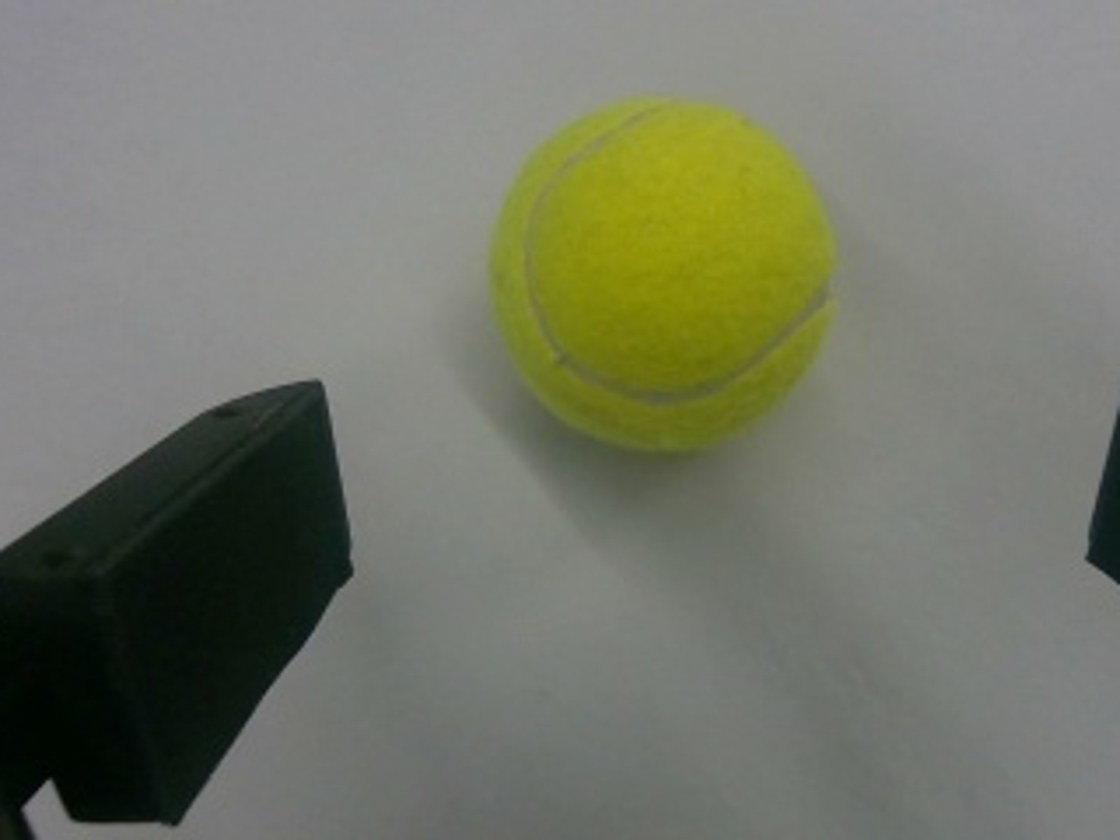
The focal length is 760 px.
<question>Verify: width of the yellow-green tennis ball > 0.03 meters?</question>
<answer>yes</answer>
